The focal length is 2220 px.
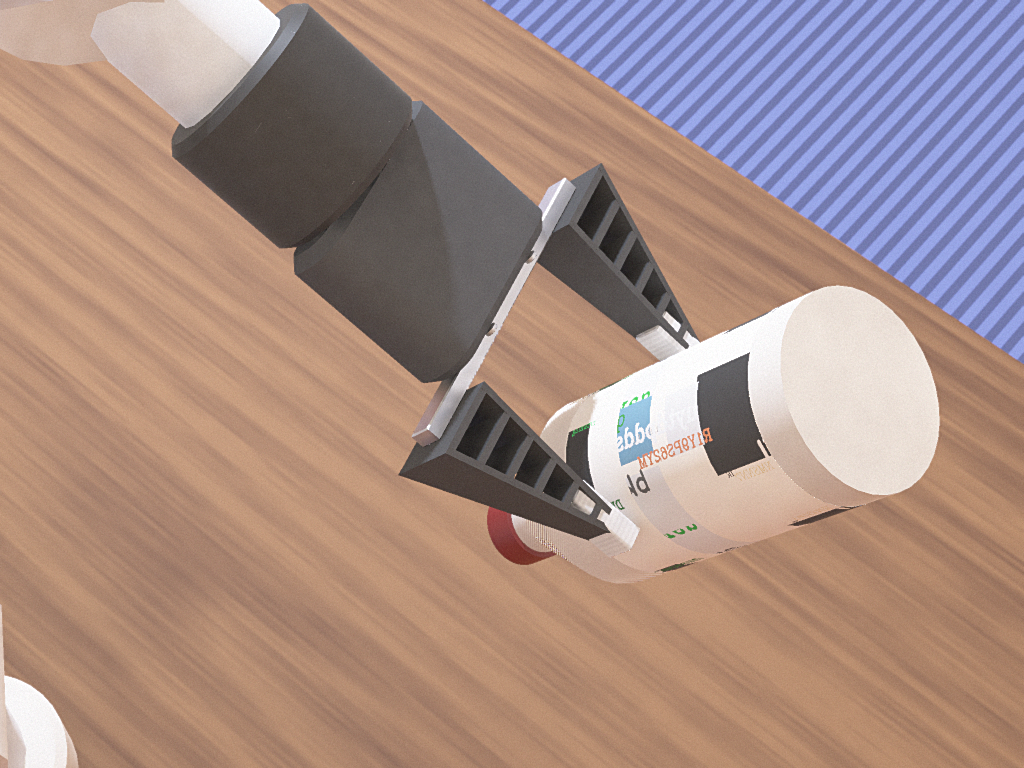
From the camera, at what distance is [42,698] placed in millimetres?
937

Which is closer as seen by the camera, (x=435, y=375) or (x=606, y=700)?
(x=435, y=375)

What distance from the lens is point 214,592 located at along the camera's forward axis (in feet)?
3.262

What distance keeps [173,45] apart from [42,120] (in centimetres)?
45.9

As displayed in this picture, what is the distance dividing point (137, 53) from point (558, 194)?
0.530 ft

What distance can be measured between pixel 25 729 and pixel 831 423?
0.406 m

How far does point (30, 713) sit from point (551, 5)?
1.384m

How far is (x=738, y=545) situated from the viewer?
0.747 metres

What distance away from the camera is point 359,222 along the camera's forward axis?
704 millimetres

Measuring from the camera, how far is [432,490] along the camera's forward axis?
1.017 m

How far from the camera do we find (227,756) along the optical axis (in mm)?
957

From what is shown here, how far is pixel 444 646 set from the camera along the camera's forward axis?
98.0 cm

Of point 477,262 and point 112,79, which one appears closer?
point 477,262

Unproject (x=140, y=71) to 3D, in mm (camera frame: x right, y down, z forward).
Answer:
(-115, -97, 690)

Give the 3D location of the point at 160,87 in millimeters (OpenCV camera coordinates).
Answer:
(-109, -92, 692)

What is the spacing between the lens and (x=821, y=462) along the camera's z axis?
0.683 m

